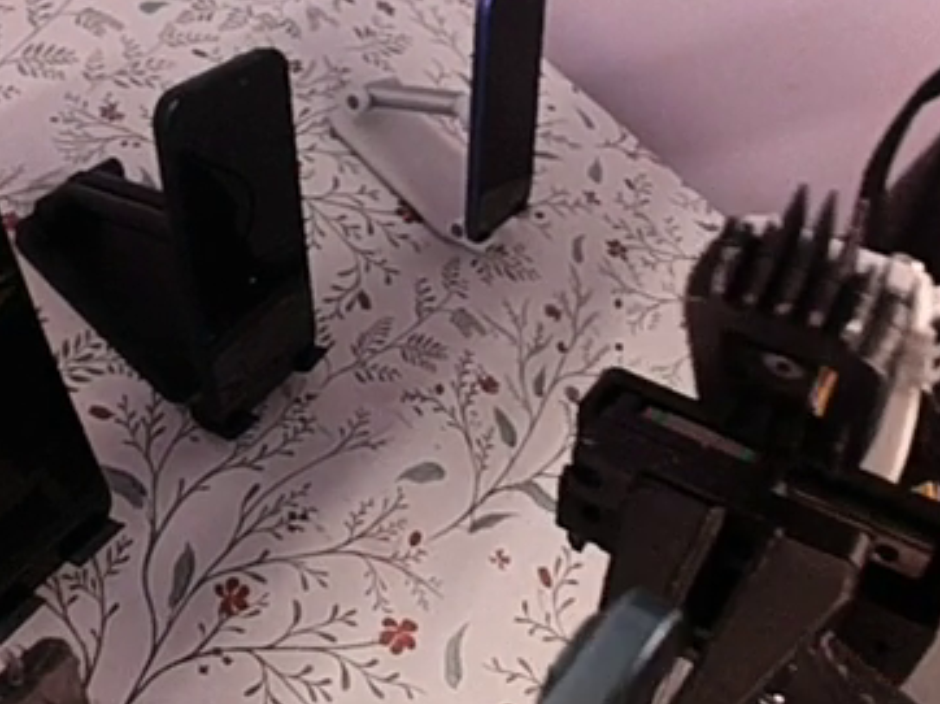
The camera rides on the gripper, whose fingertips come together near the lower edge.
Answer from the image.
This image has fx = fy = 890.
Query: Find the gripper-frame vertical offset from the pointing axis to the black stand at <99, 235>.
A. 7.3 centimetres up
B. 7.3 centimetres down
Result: B
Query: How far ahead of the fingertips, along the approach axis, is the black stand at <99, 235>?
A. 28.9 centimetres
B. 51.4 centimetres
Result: A
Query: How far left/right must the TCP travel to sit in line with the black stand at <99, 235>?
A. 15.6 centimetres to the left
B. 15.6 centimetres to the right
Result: A
